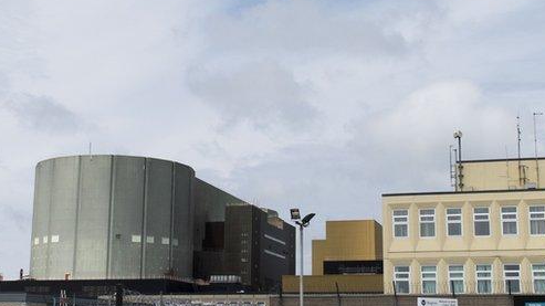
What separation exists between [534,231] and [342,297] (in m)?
17.2

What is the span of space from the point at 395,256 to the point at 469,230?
4360mm

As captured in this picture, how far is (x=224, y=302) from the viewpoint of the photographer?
244ft

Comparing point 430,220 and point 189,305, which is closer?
point 189,305

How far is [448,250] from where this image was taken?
5041 centimetres

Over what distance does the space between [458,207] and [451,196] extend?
2.37ft

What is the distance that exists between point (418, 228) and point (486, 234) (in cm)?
377

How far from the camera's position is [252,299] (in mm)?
73348

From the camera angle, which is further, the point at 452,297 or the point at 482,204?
the point at 482,204

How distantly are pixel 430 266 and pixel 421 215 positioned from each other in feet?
9.64

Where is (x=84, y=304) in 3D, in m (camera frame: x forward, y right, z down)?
(61.65, -13.22, 10.65)

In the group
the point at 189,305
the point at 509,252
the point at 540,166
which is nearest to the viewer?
the point at 189,305

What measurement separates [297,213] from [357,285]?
52095 millimetres

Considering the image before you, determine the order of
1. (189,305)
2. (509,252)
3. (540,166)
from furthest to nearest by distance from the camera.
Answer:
(540,166)
(509,252)
(189,305)

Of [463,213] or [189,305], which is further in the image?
[463,213]

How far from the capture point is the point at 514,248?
1937 inches

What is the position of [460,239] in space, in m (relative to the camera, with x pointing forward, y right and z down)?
(50.29, 10.53, 4.86)

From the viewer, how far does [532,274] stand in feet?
160

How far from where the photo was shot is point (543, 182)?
202ft

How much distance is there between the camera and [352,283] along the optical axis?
255 feet

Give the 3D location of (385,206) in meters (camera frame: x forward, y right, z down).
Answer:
(51.35, 6.46, 3.07)

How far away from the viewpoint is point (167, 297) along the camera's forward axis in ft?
210

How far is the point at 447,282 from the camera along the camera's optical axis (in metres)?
49.9
